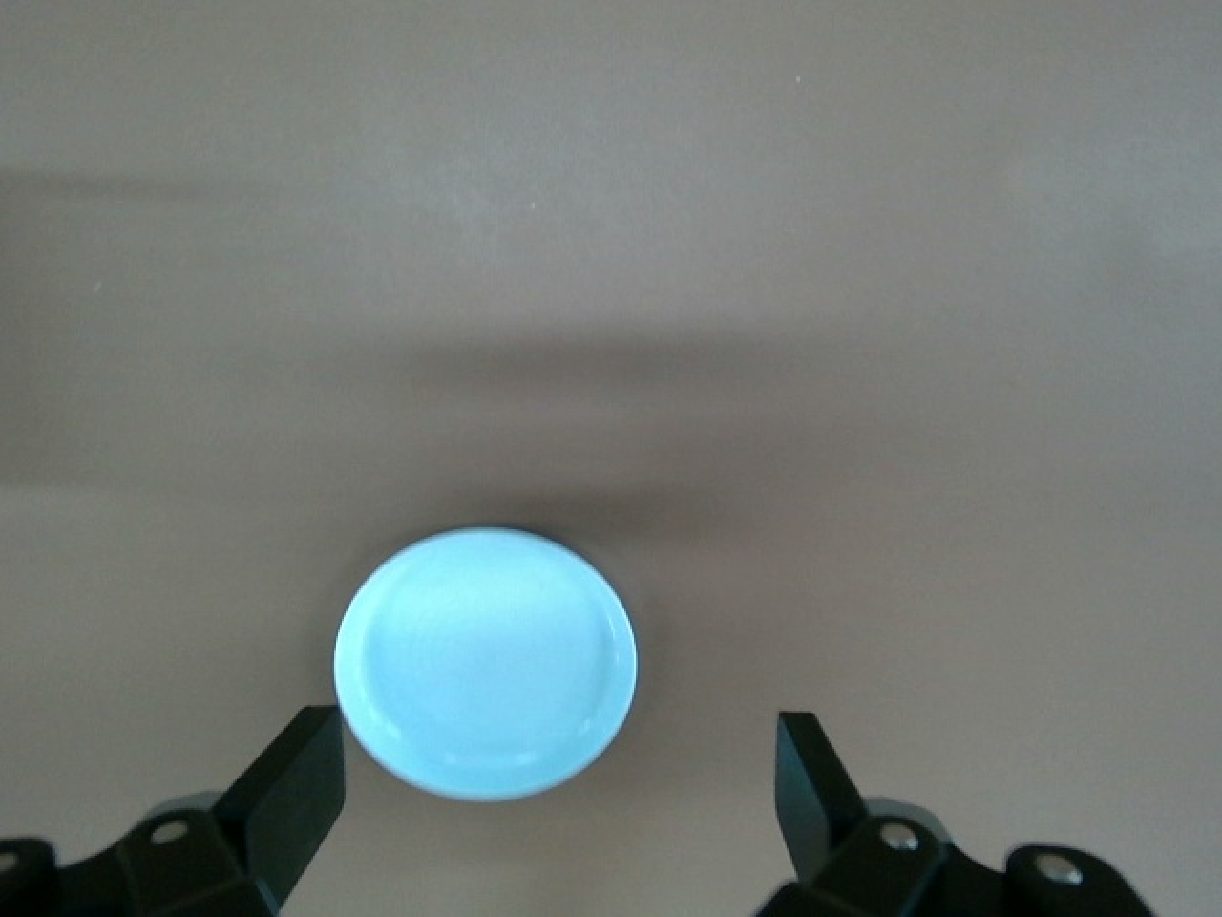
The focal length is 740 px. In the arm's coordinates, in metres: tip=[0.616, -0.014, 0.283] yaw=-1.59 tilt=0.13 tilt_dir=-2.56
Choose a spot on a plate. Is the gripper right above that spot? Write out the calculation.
Plate: pixel (485, 648)
Going straight down, the gripper lands at: (557, 454)
Error right in the picture ~ -0.049 m
Error up in the picture ~ -0.126 m
Picture right, in the arm's axes = (cos(yaw), sin(yaw)) = (cos(-1.59), sin(-1.59)) = (-0.019, -1.000)
Picture up, in the arm's axes = (-sin(yaw), cos(yaw)) = (1.000, -0.019)
Move = error right * picture right + error up * picture up = -0.049 * (-0.019, -1.000) + (-0.126) * (1.000, -0.019) = (-0.125, 0.051) m
Goal = tip + move = (0.616, -0.014) + (-0.125, 0.051) = (0.491, 0.037) m
Length of the move = sqrt((-0.125)**2 + 0.051**2) = 0.135 m
Lined up (within 0.02 m)? 0.135 >= 0.02, so no
